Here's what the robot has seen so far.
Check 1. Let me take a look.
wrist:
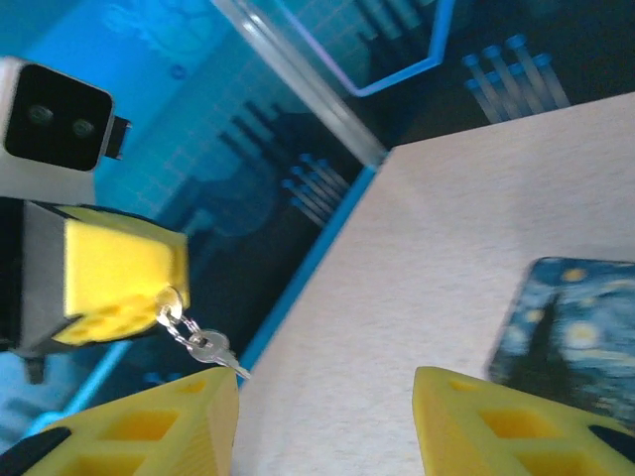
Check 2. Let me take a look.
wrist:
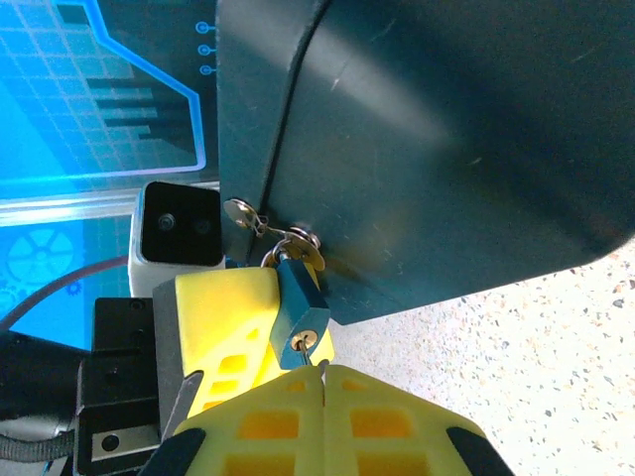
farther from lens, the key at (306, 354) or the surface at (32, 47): The surface at (32, 47).
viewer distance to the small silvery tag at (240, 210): 12.6 centimetres.
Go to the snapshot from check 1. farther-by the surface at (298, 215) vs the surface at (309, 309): 13.8 centimetres.
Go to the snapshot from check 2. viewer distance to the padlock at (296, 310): 10.8 centimetres.
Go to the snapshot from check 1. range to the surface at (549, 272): 33.8 centimetres.
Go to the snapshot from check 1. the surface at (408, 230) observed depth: 65.0 centimetres.
